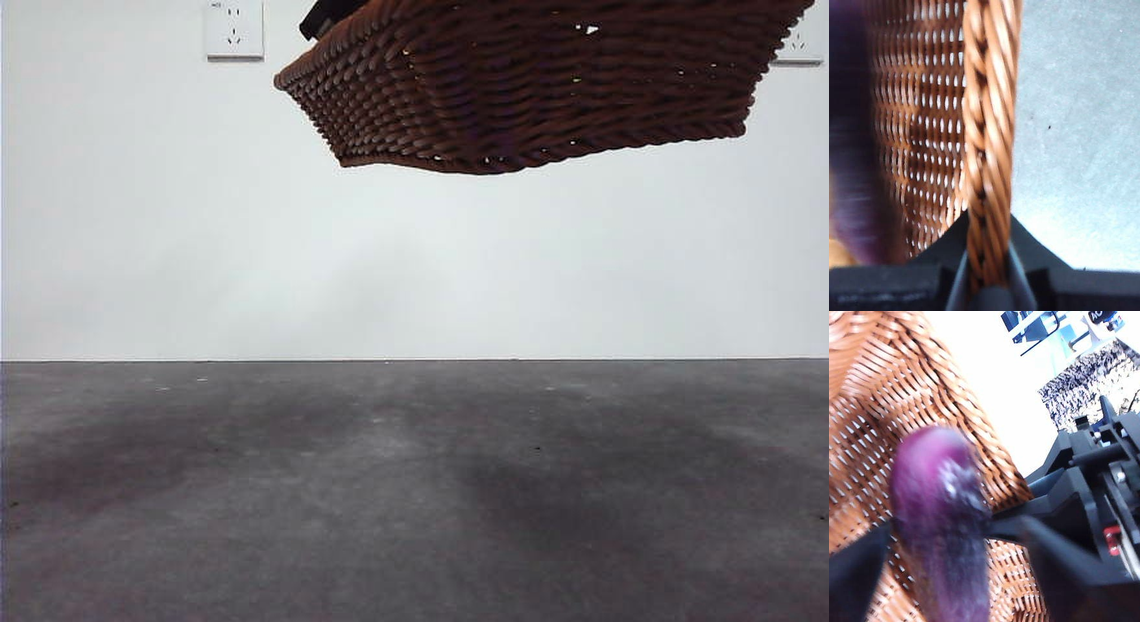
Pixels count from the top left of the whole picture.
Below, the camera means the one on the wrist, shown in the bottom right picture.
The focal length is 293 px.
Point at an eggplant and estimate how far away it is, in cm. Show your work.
Position in the image: (940, 551)
Edge pixels: (894, 524), (985, 524)
Size in the image = 985 - 894 = 91 px
True size ≈ 4.1 cm
Distance = focal length × true size / size in the image = 293 × 4.1 / 91 = 13.2 cm
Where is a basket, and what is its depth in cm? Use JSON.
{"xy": [830, 467], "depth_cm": 21.7}
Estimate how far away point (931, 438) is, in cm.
12.9
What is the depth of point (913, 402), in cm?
21.4
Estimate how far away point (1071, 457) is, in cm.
19.6
